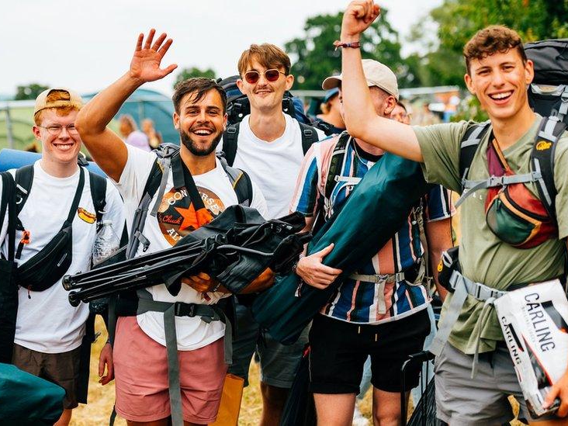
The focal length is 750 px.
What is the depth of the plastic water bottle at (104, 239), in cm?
424.6
